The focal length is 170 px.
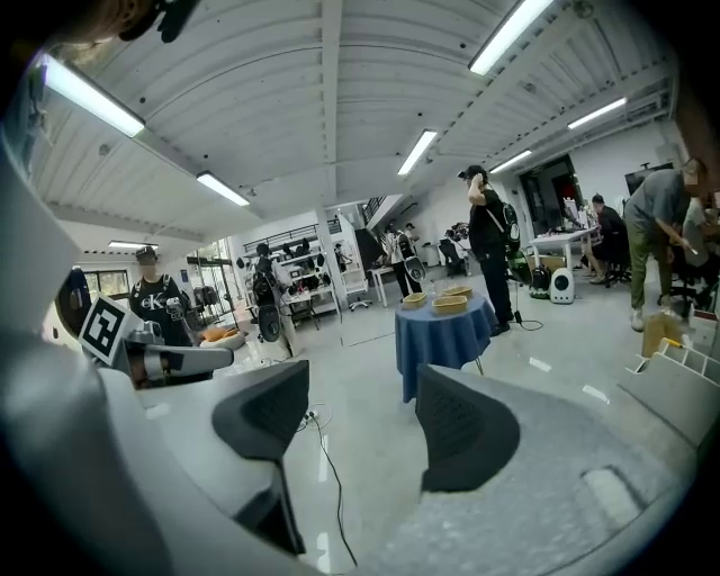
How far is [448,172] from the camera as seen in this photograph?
3.904 metres

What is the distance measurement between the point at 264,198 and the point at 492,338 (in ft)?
14.828

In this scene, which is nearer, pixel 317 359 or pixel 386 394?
pixel 386 394

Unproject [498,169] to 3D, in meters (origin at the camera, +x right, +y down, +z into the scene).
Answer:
(3.290, -2.707, 2.945)

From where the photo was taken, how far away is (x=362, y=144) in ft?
7.793

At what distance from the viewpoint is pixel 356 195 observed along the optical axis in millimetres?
4148

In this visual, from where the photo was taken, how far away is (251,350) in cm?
257.7

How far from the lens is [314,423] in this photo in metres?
0.969

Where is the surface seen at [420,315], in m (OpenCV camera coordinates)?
(0.296, 0.164, 0.817)

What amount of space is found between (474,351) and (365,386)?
37.93 inches

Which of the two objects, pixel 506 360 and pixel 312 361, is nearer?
pixel 506 360

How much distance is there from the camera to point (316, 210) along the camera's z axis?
4054 mm

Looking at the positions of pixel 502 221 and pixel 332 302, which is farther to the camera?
pixel 332 302

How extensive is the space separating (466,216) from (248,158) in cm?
492.1

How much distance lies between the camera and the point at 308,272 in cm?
370.3

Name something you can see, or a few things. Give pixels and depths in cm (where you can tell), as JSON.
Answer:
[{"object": "table", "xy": [438, 338], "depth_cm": 72.4}, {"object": "containers", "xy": [450, 302]}]

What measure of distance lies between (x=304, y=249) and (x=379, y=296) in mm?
2040

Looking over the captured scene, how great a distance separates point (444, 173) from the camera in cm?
393.6
